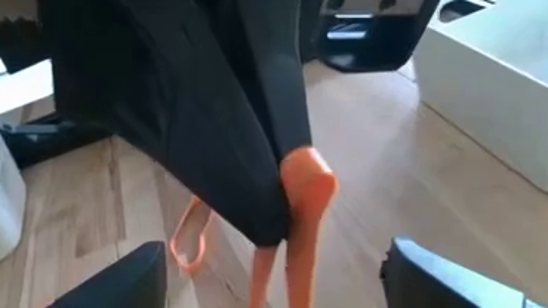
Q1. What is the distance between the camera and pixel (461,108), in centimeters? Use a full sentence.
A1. From the lens, pixel (461,108) is about 37.6cm away.

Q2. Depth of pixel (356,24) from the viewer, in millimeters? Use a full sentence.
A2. The distance between the lens and pixel (356,24) is 182mm.

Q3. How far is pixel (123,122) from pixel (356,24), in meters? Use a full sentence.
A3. A straight line from pixel (123,122) to pixel (356,24) would be 0.101m long.

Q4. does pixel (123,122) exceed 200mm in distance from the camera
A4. nope

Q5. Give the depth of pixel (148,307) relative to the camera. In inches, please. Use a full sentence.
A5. Measured from the camera, pixel (148,307) is 3.3in away.

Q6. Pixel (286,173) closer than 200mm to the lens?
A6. yep

